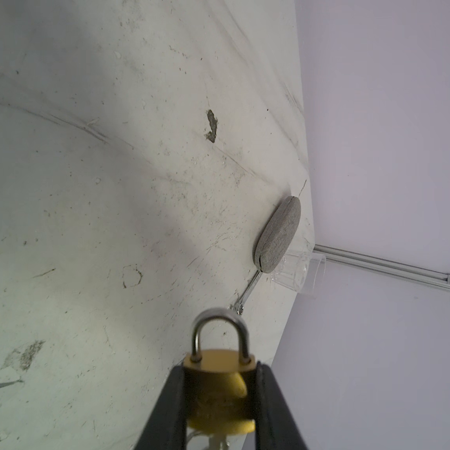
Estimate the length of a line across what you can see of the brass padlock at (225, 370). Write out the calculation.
True size ≈ 2.2 cm
Edge pixels: (184, 370), (254, 371)
Apparent size = √((254 − 184)² + (371 − 370)²) = 70 px
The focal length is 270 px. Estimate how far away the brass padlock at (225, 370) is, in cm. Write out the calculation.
Depth = focal length × true size / apparent size = 270 × 2.2 / 70 = 8.5 cm
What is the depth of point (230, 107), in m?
0.313
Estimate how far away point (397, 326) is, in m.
0.693
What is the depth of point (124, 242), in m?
0.221
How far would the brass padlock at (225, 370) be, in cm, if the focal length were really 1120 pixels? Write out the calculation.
Depth = focal length × true size / apparent size = 1120 × 2.2 / 70 = 35.2 cm
